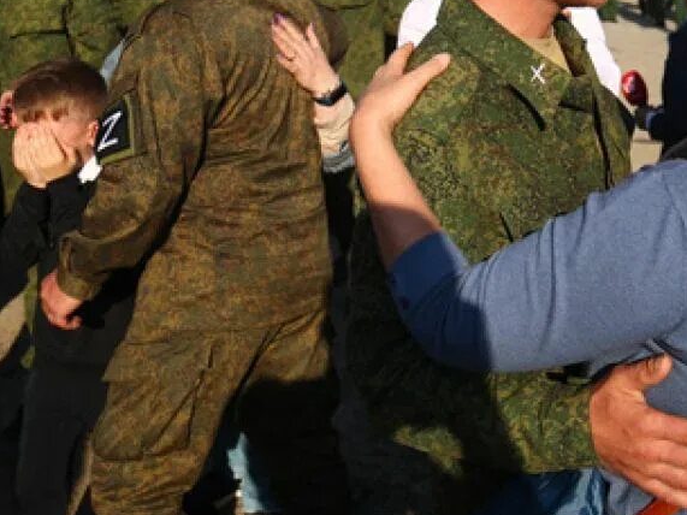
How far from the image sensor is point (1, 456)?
423cm

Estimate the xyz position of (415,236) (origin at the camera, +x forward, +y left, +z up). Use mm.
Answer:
(1425, -99, 29)

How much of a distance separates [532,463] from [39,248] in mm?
2079

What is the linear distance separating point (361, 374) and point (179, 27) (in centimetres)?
130

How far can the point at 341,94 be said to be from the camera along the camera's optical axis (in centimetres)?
292

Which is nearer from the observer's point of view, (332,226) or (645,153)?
(332,226)

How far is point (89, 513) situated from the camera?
13.1 feet

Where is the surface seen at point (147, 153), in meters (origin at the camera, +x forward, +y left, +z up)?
(2.56, 0.47, 0.25)

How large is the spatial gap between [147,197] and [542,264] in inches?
57.6

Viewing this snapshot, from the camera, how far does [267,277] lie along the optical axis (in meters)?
2.84

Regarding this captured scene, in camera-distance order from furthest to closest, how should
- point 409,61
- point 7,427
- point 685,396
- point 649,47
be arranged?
point 649,47 → point 7,427 → point 409,61 → point 685,396

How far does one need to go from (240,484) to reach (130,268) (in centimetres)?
139

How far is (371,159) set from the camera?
1472 mm

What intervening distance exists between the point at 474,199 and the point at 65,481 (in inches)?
77.4

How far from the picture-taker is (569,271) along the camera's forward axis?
4.26 ft

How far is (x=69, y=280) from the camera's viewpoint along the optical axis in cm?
275

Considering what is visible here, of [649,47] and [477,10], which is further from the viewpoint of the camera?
[649,47]

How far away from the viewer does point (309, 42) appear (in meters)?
2.80

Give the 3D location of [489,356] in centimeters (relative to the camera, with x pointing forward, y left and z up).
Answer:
(135, -19, -13)

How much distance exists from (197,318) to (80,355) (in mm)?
438

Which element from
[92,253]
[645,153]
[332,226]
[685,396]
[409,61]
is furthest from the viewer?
[645,153]

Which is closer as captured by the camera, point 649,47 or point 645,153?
point 645,153

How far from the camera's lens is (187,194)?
2.77 metres
